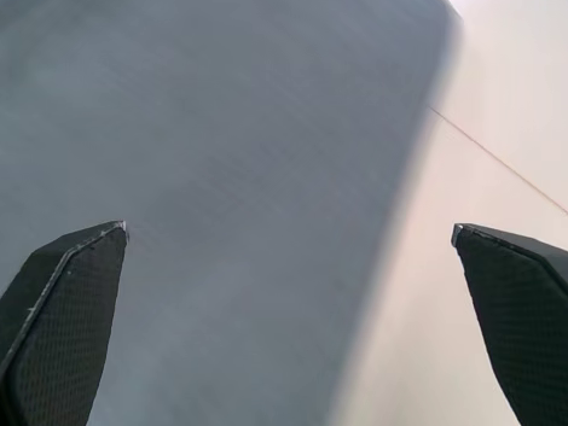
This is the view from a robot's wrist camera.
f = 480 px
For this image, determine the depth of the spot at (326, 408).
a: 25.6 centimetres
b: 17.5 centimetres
b
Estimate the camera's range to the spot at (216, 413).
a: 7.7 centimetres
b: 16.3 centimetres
b
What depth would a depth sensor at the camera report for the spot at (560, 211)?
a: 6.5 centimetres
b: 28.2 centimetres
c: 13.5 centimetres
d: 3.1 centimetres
b
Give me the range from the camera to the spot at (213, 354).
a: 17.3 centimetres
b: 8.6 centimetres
a
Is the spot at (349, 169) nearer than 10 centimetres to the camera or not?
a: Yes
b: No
b
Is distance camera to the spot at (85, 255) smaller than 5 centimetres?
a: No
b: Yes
a
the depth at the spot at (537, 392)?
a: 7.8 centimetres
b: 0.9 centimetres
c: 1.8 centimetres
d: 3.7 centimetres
a
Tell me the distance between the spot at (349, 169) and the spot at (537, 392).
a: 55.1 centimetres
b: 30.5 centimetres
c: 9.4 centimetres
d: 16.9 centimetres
d
